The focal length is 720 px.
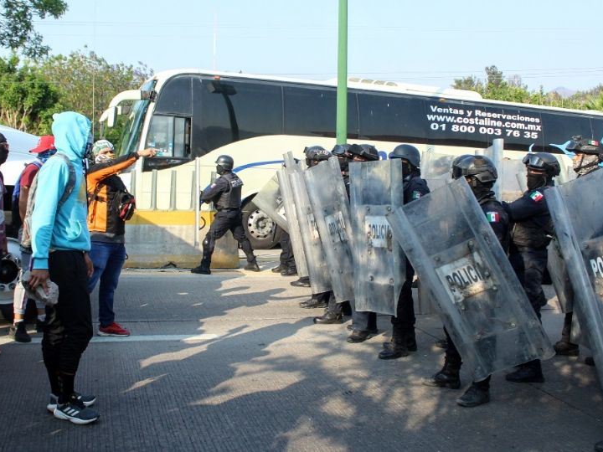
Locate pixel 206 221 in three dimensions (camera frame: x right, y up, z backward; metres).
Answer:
(-1.48, 0.07, -11.18)

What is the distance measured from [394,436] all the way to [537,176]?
2.70 metres

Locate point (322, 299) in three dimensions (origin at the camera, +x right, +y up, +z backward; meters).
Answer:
(0.24, -0.82, -8.09)

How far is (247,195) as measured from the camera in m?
14.7

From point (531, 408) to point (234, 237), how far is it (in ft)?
22.1

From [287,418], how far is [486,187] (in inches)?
77.8

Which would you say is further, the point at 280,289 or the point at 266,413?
the point at 280,289

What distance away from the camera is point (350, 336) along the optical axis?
21.0ft

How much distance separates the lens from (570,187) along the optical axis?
3996mm

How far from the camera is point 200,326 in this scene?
23.1 ft

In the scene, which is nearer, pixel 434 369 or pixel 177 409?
pixel 177 409

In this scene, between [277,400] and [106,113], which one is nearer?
[277,400]

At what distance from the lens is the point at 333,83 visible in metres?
15.9

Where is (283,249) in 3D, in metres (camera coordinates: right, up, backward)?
(-0.27, -0.34, -10.77)

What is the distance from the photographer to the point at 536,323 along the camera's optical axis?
13.8ft

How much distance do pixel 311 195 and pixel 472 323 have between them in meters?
2.65

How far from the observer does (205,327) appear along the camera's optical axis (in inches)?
274

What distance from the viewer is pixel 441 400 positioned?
481cm

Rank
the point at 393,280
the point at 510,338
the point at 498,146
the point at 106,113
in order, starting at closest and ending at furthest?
1. the point at 510,338
2. the point at 393,280
3. the point at 498,146
4. the point at 106,113

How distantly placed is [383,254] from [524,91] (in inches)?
1325

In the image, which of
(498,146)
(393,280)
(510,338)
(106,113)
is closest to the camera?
(510,338)

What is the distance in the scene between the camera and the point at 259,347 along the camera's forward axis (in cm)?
616

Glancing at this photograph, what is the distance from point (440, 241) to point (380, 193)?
1.25 metres
